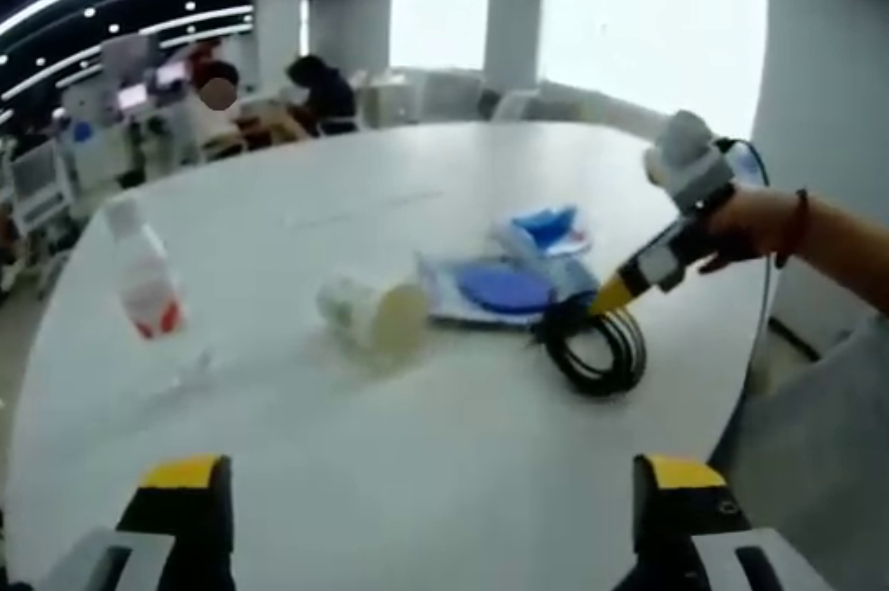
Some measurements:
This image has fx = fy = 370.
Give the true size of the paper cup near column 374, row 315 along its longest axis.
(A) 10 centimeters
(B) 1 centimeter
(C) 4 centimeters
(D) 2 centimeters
A
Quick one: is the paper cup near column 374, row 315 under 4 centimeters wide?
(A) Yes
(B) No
B
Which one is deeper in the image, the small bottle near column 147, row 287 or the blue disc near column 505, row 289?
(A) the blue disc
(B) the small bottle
A
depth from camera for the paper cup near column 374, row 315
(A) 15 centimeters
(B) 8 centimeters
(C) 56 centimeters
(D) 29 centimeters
D
